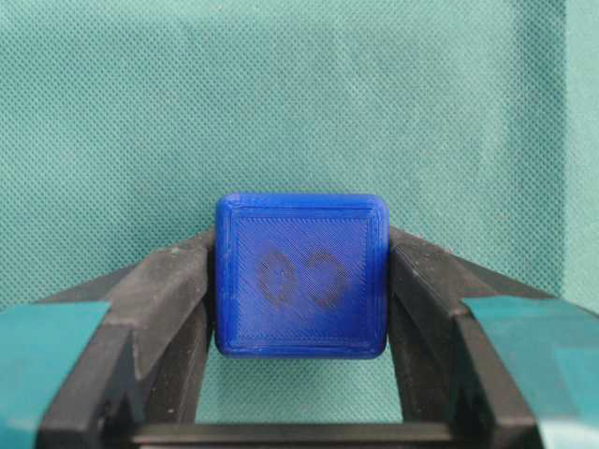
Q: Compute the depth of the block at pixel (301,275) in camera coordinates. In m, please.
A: The depth is 0.136 m.
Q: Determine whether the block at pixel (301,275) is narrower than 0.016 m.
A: no
